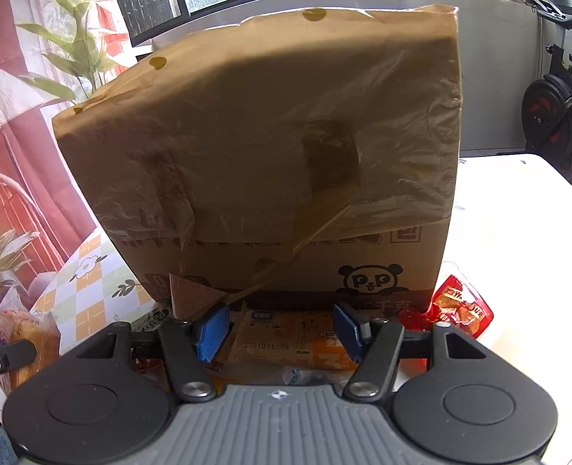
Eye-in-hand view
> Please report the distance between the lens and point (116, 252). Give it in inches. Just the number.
16.3
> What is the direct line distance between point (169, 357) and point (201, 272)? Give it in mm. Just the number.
166
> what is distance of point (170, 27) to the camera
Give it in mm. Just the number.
1154
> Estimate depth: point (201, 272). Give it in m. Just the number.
0.229
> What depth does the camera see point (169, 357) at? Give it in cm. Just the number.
6.8
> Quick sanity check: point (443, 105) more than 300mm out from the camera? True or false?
false
